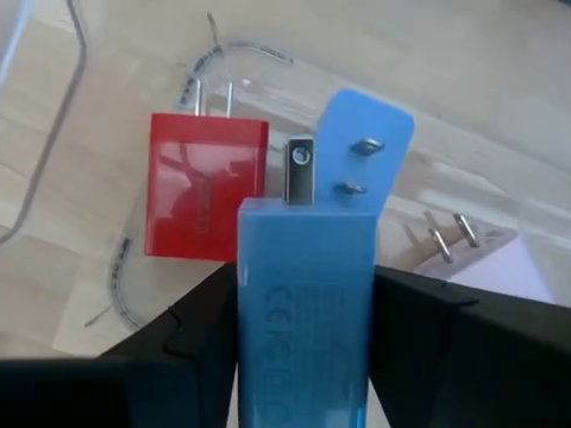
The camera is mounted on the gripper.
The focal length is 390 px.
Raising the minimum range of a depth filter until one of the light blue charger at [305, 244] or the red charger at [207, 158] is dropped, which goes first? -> the light blue charger
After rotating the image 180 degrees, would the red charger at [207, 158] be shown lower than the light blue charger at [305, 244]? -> yes
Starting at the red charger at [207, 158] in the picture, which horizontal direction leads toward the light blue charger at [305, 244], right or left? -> right
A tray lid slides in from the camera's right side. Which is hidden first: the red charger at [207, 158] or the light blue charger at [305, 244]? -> the light blue charger
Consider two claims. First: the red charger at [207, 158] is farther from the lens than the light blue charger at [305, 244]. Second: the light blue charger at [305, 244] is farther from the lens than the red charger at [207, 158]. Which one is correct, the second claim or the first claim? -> the first claim
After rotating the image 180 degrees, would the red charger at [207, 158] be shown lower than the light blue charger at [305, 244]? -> yes
